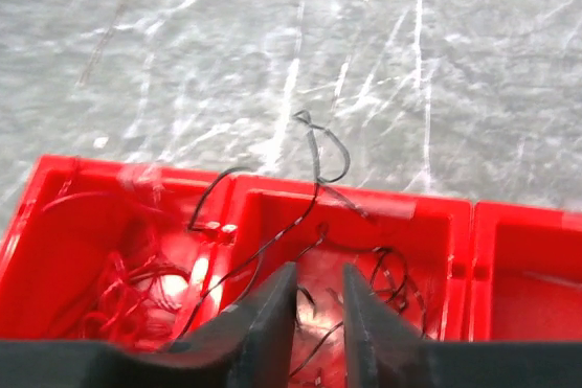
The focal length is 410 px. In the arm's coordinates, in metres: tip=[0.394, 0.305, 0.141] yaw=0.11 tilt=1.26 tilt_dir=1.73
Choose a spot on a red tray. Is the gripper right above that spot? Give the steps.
Red tray: at (556, 212)
Going straight down, the gripper lands at: (355, 322)
Offset right in the picture ≈ 0.102 m
Offset up in the picture ≈ 0.036 m
Picture right, in the arm's axes = (cos(yaw), sin(yaw)) = (cos(0.11), sin(0.11)) = (0.994, 0.110)
Picture up, in the arm's axes = (-sin(yaw), cos(yaw)) = (-0.110, 0.994)
Move = offset right * picture right + offset up * picture up = 0.102 * (0.994, 0.110) + 0.036 * (-0.110, 0.994) = (0.097, 0.047) m
Target = tip + move = (0.394, 0.305) + (0.097, 0.047) = (0.491, 0.352) m
Length of the move = sqrt(0.097^2 + 0.047^2) = 0.108 m
Lined up (within 0.02 m)? 0.108 >= 0.02, so no
